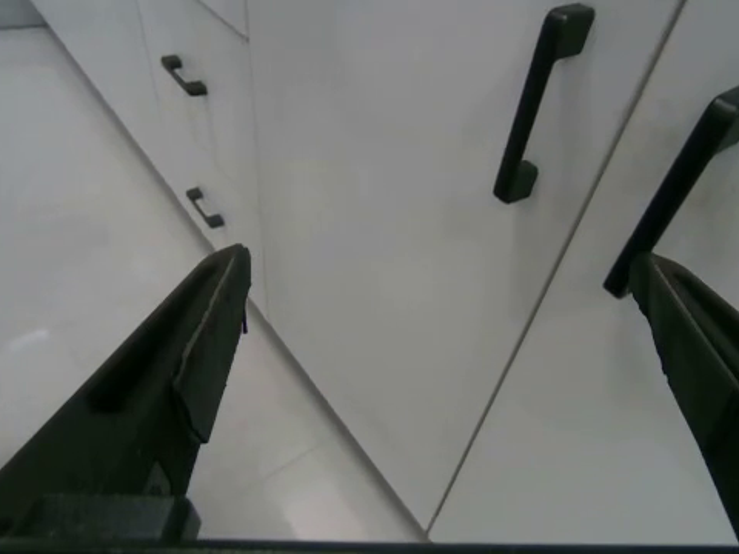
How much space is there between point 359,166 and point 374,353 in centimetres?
18.6

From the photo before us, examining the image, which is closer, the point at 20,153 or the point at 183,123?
the point at 183,123

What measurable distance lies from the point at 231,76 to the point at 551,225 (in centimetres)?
42.1

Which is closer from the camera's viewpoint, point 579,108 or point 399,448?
point 579,108

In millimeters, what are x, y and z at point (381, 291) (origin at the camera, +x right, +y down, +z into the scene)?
(11, 12, 442)

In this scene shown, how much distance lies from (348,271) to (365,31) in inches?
8.45

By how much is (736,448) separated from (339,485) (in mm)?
727

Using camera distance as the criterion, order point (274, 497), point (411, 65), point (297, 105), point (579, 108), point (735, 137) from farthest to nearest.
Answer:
point (274, 497)
point (297, 105)
point (411, 65)
point (579, 108)
point (735, 137)

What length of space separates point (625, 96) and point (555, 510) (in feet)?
0.93

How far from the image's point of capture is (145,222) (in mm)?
1112

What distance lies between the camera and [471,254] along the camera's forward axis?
1.072 ft

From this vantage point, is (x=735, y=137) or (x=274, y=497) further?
(x=274, y=497)

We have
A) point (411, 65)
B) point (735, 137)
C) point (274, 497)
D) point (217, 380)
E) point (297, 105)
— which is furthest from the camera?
point (274, 497)

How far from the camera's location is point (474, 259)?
0.33 m

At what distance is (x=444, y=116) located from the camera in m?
0.30

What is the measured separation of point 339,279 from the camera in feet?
1.64

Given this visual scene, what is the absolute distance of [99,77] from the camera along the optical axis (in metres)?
1.20

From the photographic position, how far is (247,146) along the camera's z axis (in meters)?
0.58

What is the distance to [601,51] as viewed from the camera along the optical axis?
0.21m

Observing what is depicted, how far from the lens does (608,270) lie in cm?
24.7

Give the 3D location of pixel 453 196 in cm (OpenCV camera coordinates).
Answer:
(5.5, -5.3, 32.2)

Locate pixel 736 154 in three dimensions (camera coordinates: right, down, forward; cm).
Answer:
(14.2, -4.7, 18.2)

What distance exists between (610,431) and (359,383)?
307 millimetres
